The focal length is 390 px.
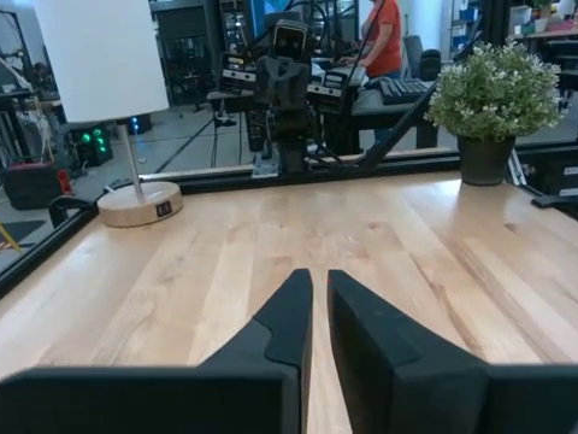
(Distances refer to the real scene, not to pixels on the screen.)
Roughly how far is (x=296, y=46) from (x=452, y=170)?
37.6 cm

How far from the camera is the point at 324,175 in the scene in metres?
0.75

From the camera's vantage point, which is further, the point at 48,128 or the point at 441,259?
the point at 48,128

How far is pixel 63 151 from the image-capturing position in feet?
12.07

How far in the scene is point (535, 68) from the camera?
21.98 inches

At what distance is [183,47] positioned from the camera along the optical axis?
471.8 cm

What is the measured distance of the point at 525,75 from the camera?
0.55 meters

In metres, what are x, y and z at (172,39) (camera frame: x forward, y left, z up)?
(4.671, 1.399, 2.136)

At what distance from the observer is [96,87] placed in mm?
554

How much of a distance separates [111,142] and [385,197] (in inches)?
193.14

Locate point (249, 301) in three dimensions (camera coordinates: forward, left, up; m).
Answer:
(0.406, 0.041, -0.089)

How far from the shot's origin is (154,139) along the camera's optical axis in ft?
16.66

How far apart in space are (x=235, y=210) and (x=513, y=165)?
47.1cm

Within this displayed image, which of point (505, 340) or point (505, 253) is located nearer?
point (505, 340)

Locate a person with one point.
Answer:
(385,35)

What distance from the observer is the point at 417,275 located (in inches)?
16.57

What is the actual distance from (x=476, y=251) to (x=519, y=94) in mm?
257

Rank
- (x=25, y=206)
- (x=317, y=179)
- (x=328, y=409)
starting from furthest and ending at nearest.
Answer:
1. (x=25, y=206)
2. (x=317, y=179)
3. (x=328, y=409)
